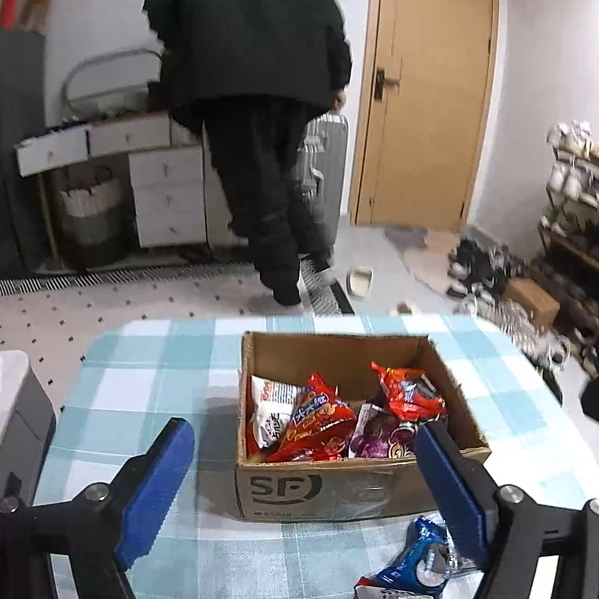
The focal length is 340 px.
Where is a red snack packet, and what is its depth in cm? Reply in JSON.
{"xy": [321, 423], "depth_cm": 28.5}
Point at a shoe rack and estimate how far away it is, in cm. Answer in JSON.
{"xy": [579, 211], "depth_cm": 123.8}
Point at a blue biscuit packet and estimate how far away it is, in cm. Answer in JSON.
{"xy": [423, 567], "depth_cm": 22.4}
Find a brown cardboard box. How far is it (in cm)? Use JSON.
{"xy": [521, 290], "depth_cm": 136.5}
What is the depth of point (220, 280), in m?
1.512
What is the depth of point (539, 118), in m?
1.492
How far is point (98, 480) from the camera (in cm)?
28.6
